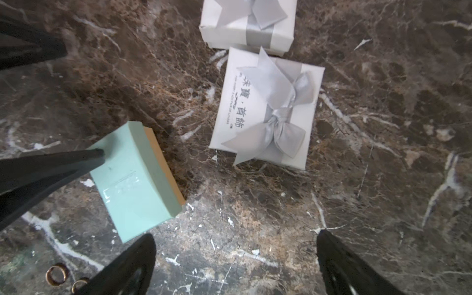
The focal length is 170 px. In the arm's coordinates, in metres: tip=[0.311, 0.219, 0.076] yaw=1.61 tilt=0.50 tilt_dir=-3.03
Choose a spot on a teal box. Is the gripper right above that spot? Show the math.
Teal box: pixel (141, 203)
Going straight down, the gripper lands at: (238, 205)
Offset right in the image ≈ -0.076 m
Offset up in the image ≈ 0.009 m
Image right, in the arm's axes = (cos(yaw), sin(yaw)) = (cos(1.61), sin(1.61)) = (-0.039, 0.999)
Image up, in the arm's axes = (-sin(yaw), cos(yaw)) = (-0.999, -0.039)
Move = offset right × image right + offset up × image up = -0.076 × (-0.039, 0.999) + 0.009 × (-0.999, -0.039) = (-0.006, -0.076) m
New position = tip + move = (0.311, 0.219) + (-0.006, -0.076) = (0.305, 0.143) m
Distance to move = √((-0.006)² + (-0.076)²) = 0.076 m
Lined up (within 0.02 m)? 0.076 ≥ 0.02, so no
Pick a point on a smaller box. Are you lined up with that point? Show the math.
Smaller box: pixel (241, 34)
Going straight down, the gripper lands at: (238, 205)
Offset right in the image ≈ 0.001 m
Offset up in the image ≈ 0.134 m
Image right, in the arm's axes = (cos(yaw), sin(yaw)) = (cos(1.61), sin(1.61)) = (-0.039, 0.999)
Image up, in the arm's axes = (-sin(yaw), cos(yaw)) = (-0.999, -0.039)
Move = offset right × image right + offset up × image up = 0.001 × (-0.039, 0.999) + 0.134 × (-0.999, -0.039) = (-0.134, -0.004) m
New position = tip + move = (0.311, 0.219) + (-0.134, -0.004) = (0.177, 0.215) m
Distance to move = √((-0.134)² + (-0.004)²) = 0.134 m
Lined up (within 0.02 m)? 0.134 ≥ 0.02, so no
